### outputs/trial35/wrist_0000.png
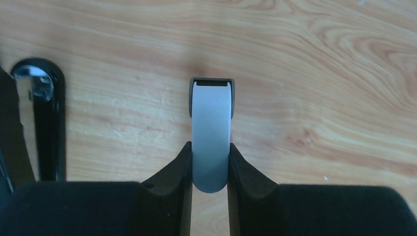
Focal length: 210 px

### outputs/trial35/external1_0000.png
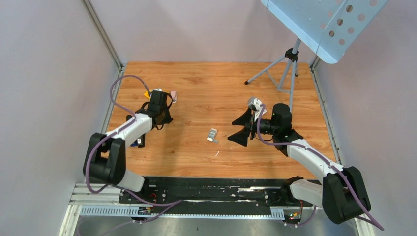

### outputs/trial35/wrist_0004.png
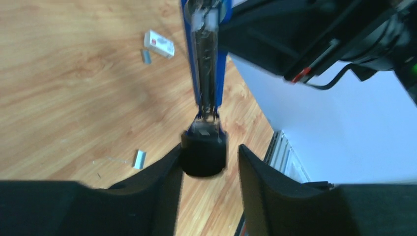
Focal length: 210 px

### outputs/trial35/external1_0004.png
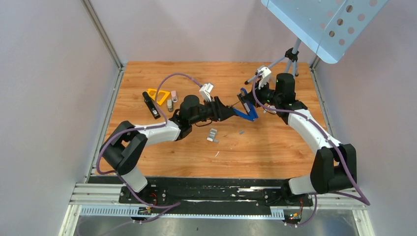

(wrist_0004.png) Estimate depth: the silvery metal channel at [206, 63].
11.6 centimetres

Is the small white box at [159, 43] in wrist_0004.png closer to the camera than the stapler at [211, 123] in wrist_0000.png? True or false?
false

